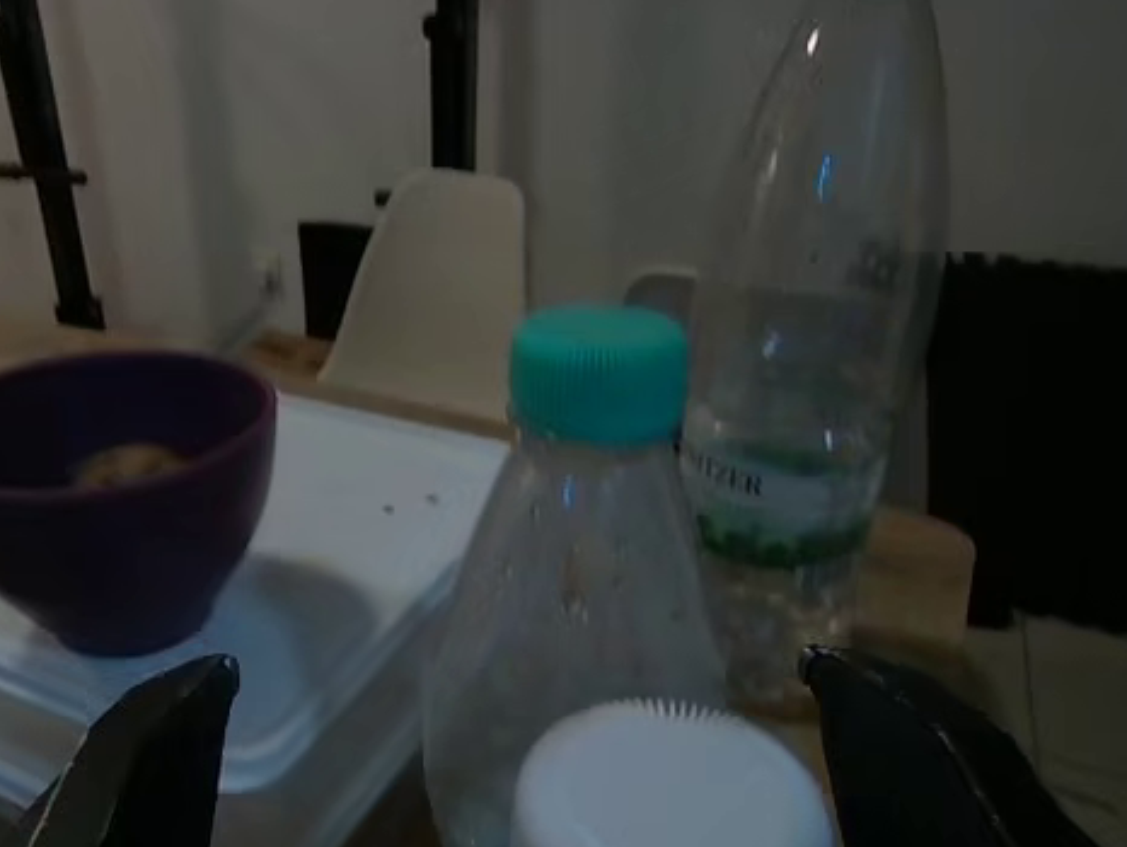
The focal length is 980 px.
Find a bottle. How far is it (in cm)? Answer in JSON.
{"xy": [818, 281], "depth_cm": 28.5}
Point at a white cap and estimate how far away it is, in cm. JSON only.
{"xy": [673, 831], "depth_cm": 8.5}
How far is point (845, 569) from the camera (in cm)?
33.4
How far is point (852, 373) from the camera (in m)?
0.29
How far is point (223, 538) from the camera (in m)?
0.26
